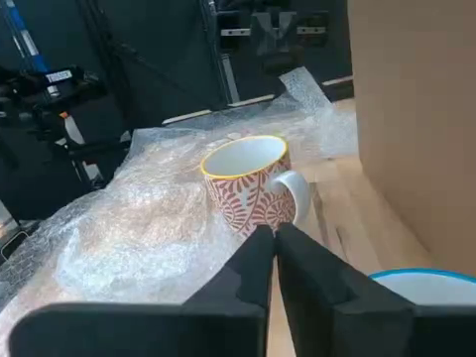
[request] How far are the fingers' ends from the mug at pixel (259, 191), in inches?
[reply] Approx. 6.3 inches
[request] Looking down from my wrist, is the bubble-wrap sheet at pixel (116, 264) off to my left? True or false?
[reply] True
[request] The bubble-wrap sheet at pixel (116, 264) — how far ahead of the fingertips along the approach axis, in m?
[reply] Approx. 0.186 metres
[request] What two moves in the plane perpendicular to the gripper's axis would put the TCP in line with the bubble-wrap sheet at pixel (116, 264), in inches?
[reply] 5.6 inches to the left and 5.7 inches down
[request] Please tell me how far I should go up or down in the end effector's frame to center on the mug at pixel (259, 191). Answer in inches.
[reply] 1.9 inches down
